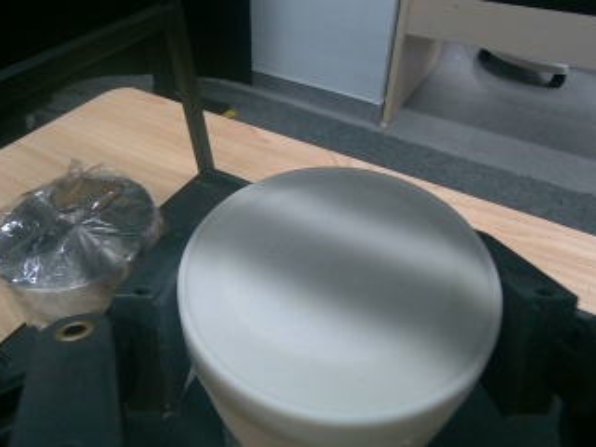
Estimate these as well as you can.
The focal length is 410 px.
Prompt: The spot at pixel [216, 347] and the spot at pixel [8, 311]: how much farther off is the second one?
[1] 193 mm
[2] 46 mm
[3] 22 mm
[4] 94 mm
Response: 1

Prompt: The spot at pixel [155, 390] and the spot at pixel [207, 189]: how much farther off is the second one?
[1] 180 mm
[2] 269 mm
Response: 2

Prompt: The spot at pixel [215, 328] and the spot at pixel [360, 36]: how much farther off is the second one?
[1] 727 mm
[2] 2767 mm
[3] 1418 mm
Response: 3

